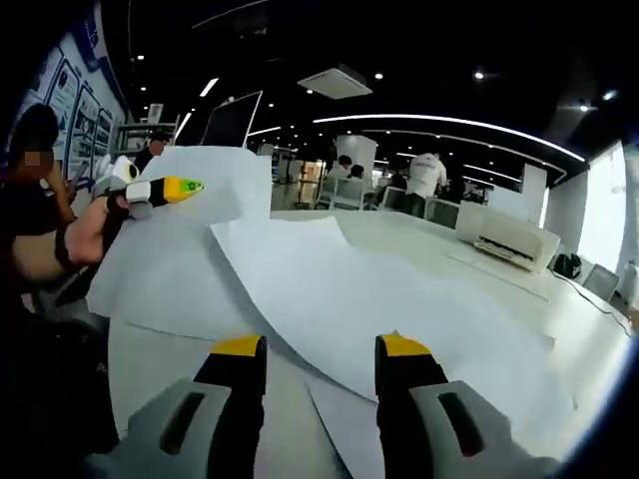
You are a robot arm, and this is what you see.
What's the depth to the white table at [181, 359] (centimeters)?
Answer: 9.8 cm
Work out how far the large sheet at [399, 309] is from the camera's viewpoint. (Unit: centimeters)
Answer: 19.8 cm
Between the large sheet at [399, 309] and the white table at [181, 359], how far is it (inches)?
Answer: 7.8 in
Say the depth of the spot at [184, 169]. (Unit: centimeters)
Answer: 22.1 cm
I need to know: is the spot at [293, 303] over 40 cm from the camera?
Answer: no
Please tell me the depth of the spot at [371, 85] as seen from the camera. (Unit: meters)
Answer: 2.690 m
